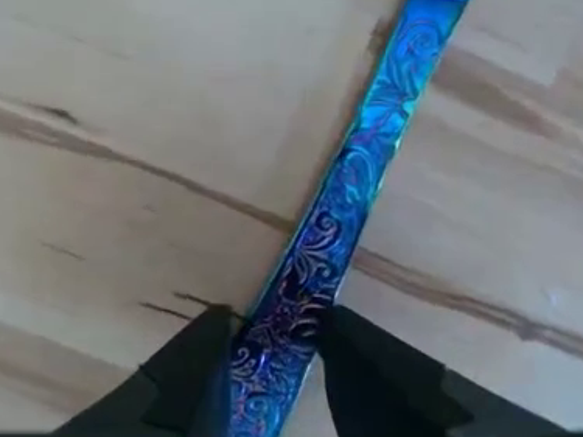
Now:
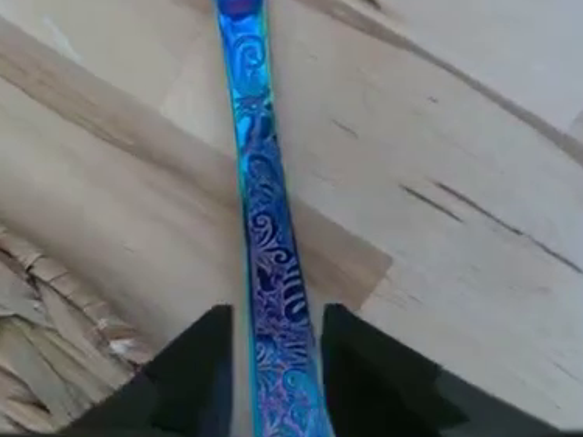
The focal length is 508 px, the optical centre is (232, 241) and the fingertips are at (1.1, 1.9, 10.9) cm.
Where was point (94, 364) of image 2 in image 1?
out of view
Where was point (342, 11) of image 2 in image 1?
[31, 129]
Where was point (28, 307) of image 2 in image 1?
out of view
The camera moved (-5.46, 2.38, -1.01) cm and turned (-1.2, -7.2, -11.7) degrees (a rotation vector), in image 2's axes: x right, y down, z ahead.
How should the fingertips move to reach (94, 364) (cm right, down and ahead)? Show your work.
Same point in image 1: out of view, so can't triangulate
Estimated depth ≈ 13.1 cm
Right of the camera = (x − centre x) × depth / focal length = (94 − 232) × 13.1 / 508 = -3.6 cm
Down from the camera = (y − centre y) × depth / focal length = (364 − 241) × 13.1 / 508 = 3.2 cm
Offset = (right, down, depth) − fingertips = (-3.6, 3.2, 13.1) − (1.1, 1.9, 10.9) = (-4.7, 1.3, 2.2) cm
Would closing now pinch that exact spot? no
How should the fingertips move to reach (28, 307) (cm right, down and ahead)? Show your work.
Same point in image 1: out of view, so can't triangulate
Estimated depth ≈ 13.1 cm
Right of the camera = (x − centre x) × depth / focal length = (28 − 232) × 13.1 / 508 = -5.3 cm
Down from the camera = (y − centre y) × depth / focal length = (307 − 241) × 13.1 / 508 = 1.7 cm
Offset = (right, down, depth) − fingertips = (-5.3, 1.7, 13.1) − (1.1, 1.9, 10.9) = (-6.4, -0.2, 2.2) cm
Would closing now pinch that exact spot? no
